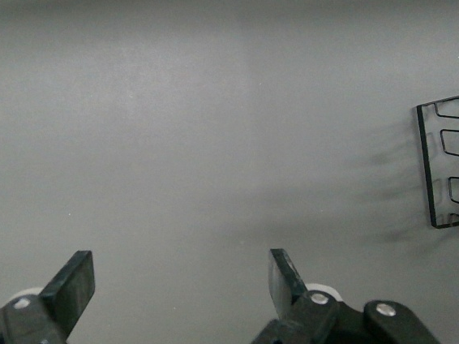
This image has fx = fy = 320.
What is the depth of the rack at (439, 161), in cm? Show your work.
Physical size ≈ 23.1 cm
Edge pixels: (436, 101), (436, 228)
Size in the image = 228 - 101 = 127 px
Depth = focal length · physical size / size in the image = 320 · 23.1 / 127 = 58.2 cm
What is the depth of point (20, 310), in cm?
10.4
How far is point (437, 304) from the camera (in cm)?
58.2
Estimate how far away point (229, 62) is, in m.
0.556
